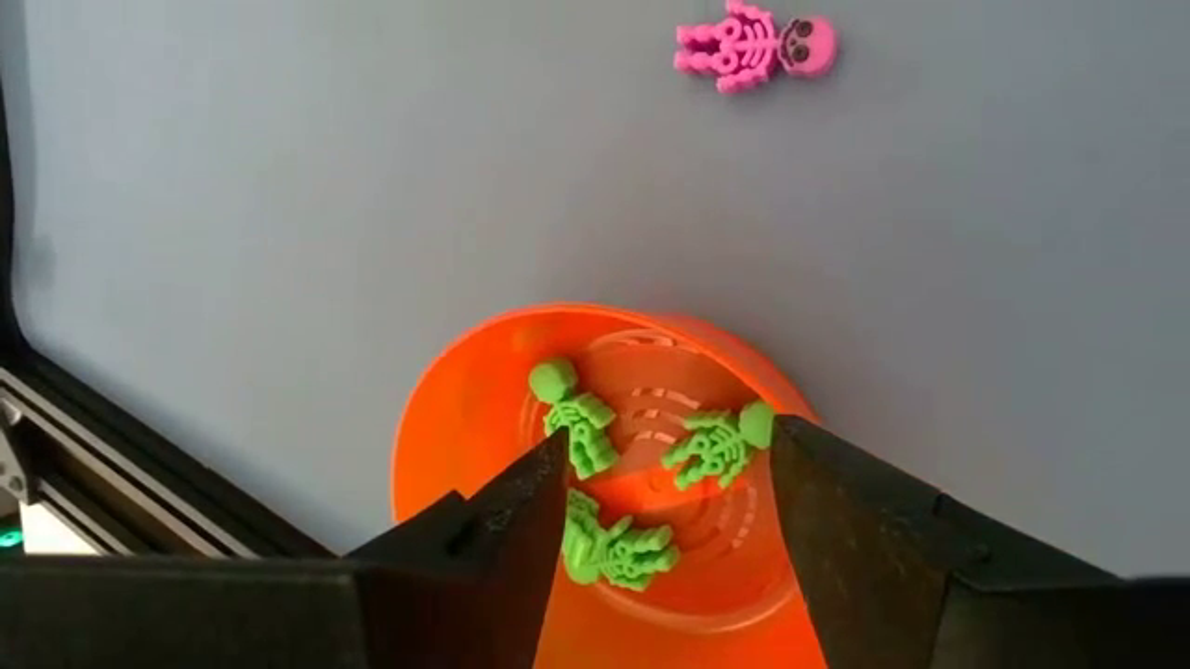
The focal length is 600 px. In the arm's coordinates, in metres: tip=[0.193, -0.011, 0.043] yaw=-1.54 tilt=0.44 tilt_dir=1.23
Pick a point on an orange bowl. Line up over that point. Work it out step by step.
Orange bowl: pixel (447, 419)
Where the gripper would land: (723, 377)
Gap right in the image ~ -0.067 m
Gap up in the image ~ -0.012 m
Image right, in the arm's axes = (cos(yaw), sin(yaw)) = (cos(-1.54), sin(-1.54)) = (0.031, -1.000)
Image up, in the arm's axes = (-sin(yaw), cos(yaw)) = (1.000, 0.031)
Move = gap right * image right + gap up * image up = -0.067 * (0.031, -1.000) + (-0.012) * (1.000, 0.031) = (-0.014, 0.067) m
Goal = tip + move = (0.193, -0.011) + (-0.014, 0.067) = (0.179, 0.056) m
Distance to move = sqrt((-0.014)**2 + 0.067**2) = 0.068 m
Lined up before moving (within 0.02 m)? 0.068 >= 0.02, so no
